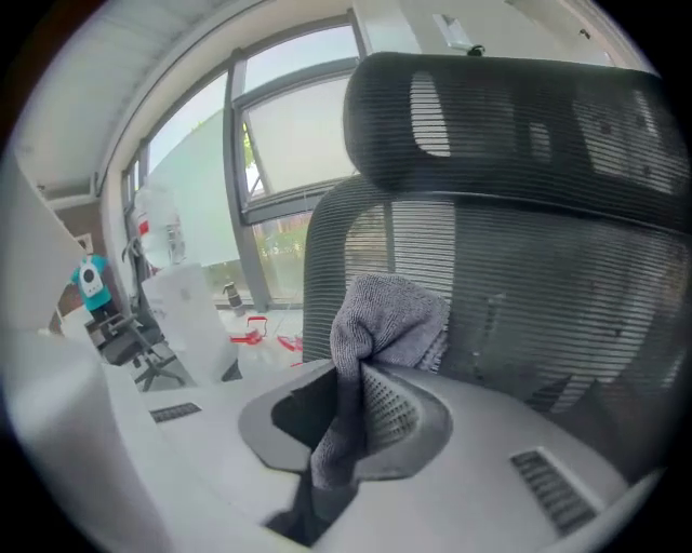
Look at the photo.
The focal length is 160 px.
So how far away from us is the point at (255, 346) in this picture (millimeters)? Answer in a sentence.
The range from the camera to the point at (255, 346) is 676 millimetres.
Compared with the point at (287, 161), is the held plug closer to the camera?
I can't find the held plug in this picture.
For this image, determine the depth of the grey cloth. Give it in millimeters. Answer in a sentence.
The depth of the grey cloth is 100 millimetres.
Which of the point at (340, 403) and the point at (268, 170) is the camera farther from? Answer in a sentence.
Measured from the camera, the farther of the point at (340, 403) and the point at (268, 170) is the point at (268, 170).
